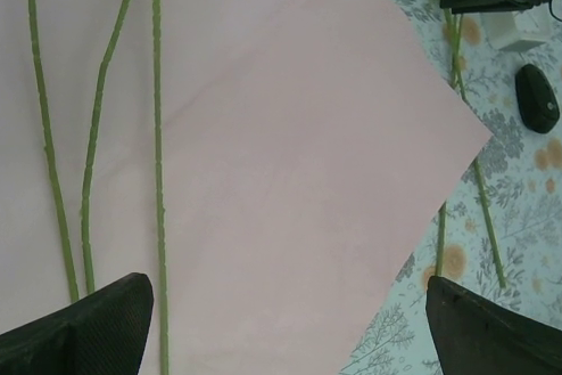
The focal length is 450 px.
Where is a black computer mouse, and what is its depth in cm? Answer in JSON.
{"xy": [536, 96], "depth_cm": 58.6}
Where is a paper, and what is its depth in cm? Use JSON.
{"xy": [319, 140], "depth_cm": 42.6}
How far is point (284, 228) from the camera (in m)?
0.396
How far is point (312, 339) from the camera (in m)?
0.396
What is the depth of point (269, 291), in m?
0.381
